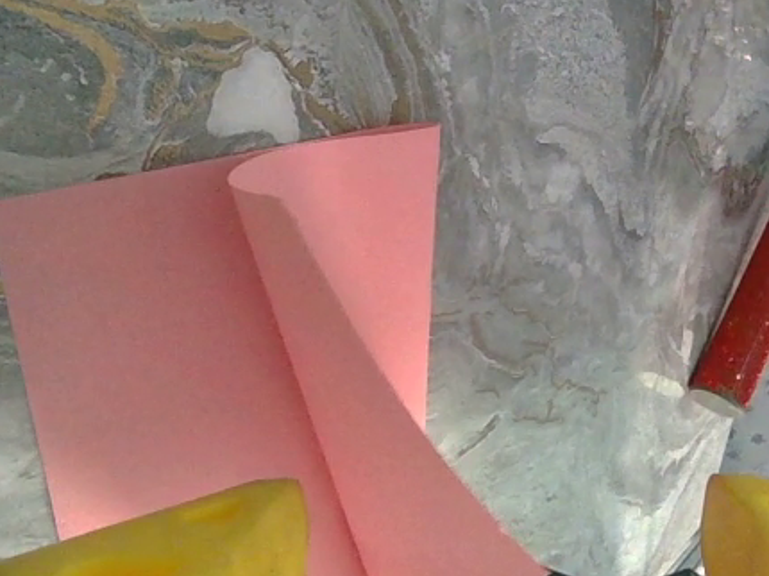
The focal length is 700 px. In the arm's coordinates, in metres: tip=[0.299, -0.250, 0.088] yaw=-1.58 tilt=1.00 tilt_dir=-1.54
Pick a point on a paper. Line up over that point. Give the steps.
Paper: at (222, 317)
Spot straight below the gripper: (168, 353)
Gap right in the image ≈ 0.012 m
Gap up in the image ≈ 0.003 m
Image right, in the arm's axes = (cos(yaw), sin(yaw)) = (cos(-1.58), sin(-1.58)) = (-0.009, -1.000)
Image up, in the arm's axes = (-sin(yaw), cos(yaw)) = (1.000, -0.009)
Move = gap right · image right + gap up · image up = 0.012 · (-0.009, -1.000) + 0.003 · (1.000, -0.009) = (0.003, -0.012) m
New position = tip + move = (0.299, -0.250) + (0.003, -0.012) = (0.302, -0.262) m
Length of the move = √(0.003² + (-0.012)²) = 0.012 m
Lined up to begin with (within 0.02 m)? 0.012 < 0.02, so yes
